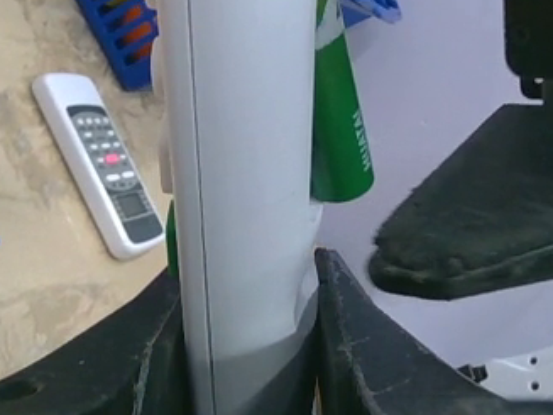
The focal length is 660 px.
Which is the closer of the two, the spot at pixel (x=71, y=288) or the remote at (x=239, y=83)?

It looks like the remote at (x=239, y=83) is nearer.

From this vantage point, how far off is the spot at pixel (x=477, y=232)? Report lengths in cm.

About 8.7 centimeters from the camera.

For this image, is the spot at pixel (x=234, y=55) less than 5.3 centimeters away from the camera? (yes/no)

No.

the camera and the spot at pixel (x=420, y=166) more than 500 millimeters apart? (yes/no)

Yes.

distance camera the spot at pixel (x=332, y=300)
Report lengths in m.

Around 0.110 meters.

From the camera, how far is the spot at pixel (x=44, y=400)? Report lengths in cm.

About 7.0 centimeters from the camera.

